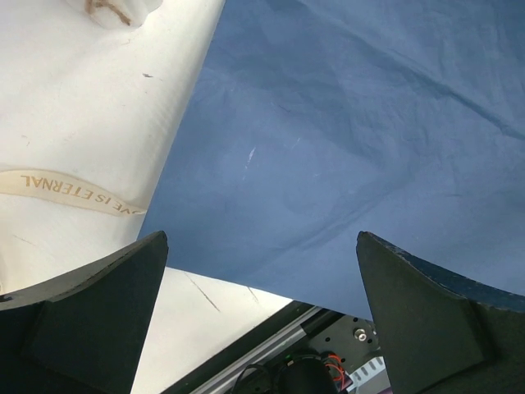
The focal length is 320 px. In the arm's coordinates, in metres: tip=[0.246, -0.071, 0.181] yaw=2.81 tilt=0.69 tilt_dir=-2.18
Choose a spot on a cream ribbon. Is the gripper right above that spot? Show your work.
Cream ribbon: pixel (52, 186)
Where the gripper would land: (225, 183)
Gap right in the picture ≈ -0.150 m
Gap up in the picture ≈ 0.001 m
Picture right, in the arm's axes = (cos(yaw), sin(yaw)) = (cos(2.81), sin(2.81)) = (-0.946, 0.326)
Picture up, in the arm's axes = (-sin(yaw), cos(yaw)) = (-0.326, -0.946)
Move = gap right · picture right + gap up · picture up = -0.150 · (-0.946, 0.326) + 0.001 · (-0.326, -0.946) = (0.142, -0.050) m
New position = tip + move = (0.246, -0.071) + (0.142, -0.050) = (0.388, -0.121) m
Length of the move = √(0.142² + (-0.050)²) = 0.151 m
Lined up (within 0.02 m)? 0.151 ≥ 0.02, so no
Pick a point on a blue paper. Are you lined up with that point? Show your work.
Blue paper: pixel (341, 118)
Where the gripper would land: (225, 183)
Gap right in the picture ≈ 0.114 m
Gap up in the picture ≈ 0.059 m
Picture right, in the arm's axes = (cos(yaw), sin(yaw)) = (cos(2.81), sin(2.81)) = (-0.946, 0.326)
Picture up, in the arm's axes = (-sin(yaw), cos(yaw)) = (-0.326, -0.946)
Move = gap right · picture right + gap up · picture up = 0.114 · (-0.946, 0.326) + 0.059 · (-0.326, -0.946) = (-0.127, -0.019) m
New position = tip + move = (0.246, -0.071) + (-0.127, -0.019) = (0.119, -0.090) m
Length of the move = √((-0.127)² + (-0.019)²) = 0.128 m
Lined up (within 0.02 m)? 0.128 ≥ 0.02, so no
